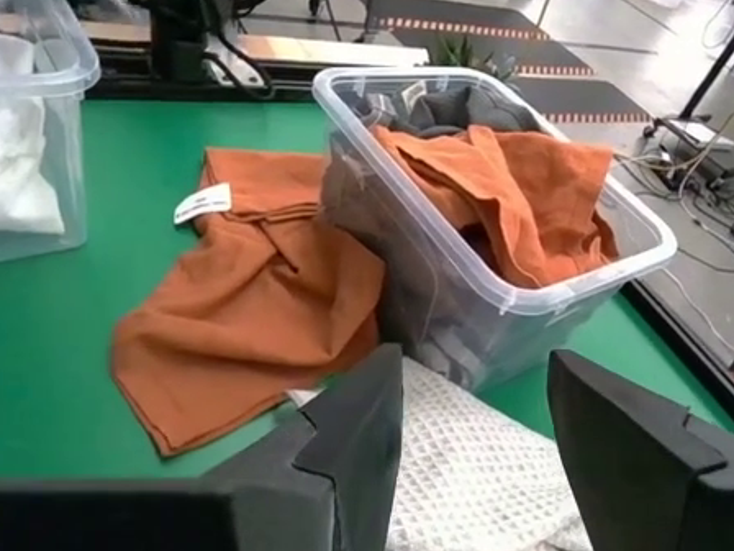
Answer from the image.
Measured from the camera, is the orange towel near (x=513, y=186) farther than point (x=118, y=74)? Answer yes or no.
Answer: no
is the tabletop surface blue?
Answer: no, it's green
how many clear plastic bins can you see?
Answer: two
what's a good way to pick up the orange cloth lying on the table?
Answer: pinch a fold of the fabric and lift gently
